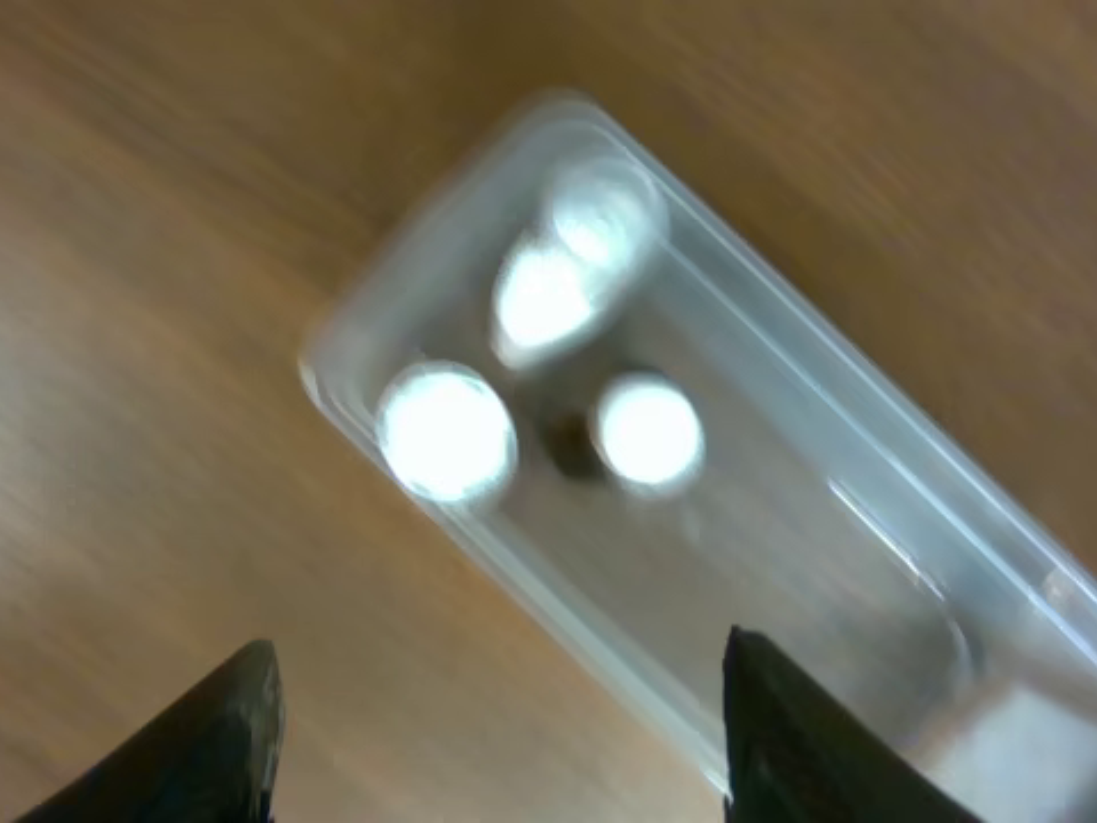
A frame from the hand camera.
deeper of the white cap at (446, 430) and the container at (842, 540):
container
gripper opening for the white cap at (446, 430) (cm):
3.6
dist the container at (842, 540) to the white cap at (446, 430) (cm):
23.1
